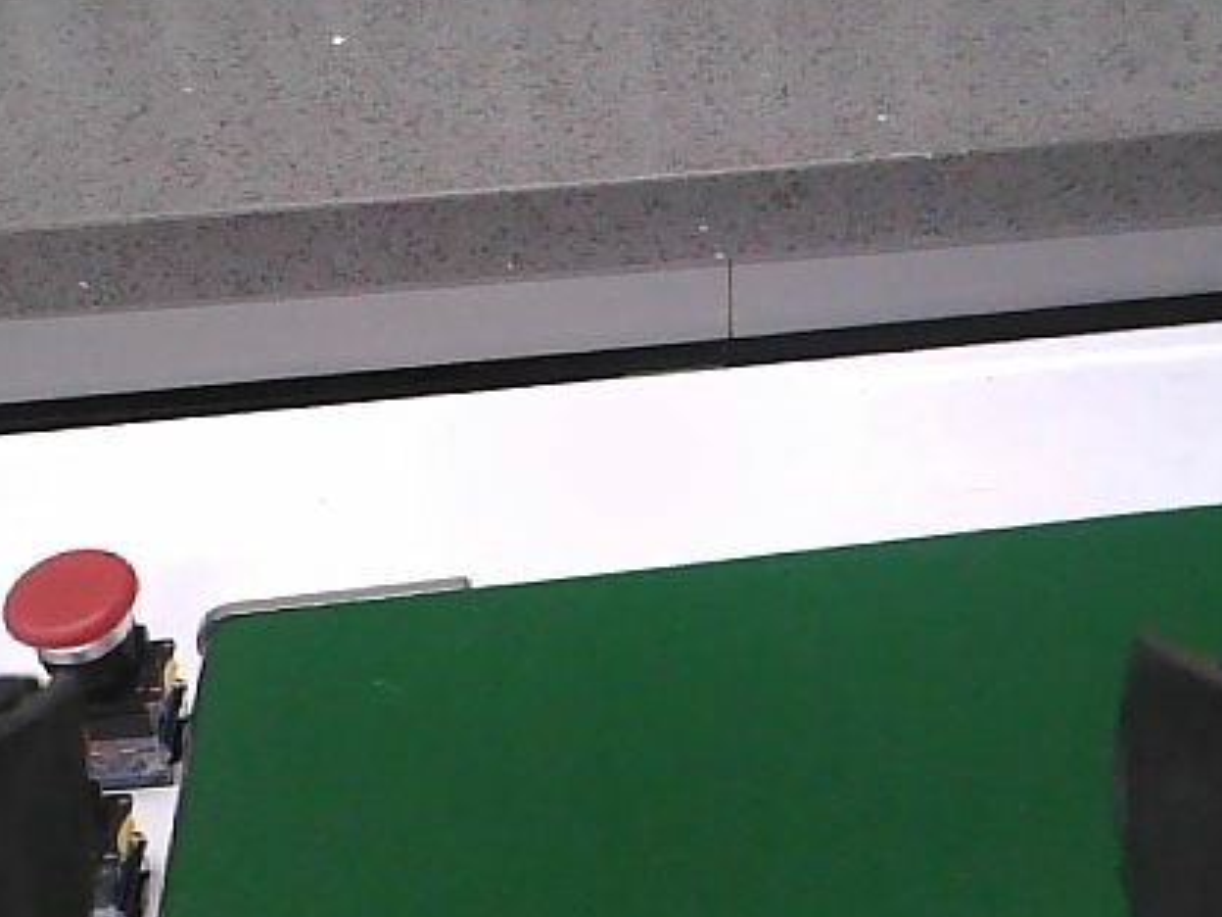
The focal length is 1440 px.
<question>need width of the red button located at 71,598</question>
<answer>3.7 cm</answer>
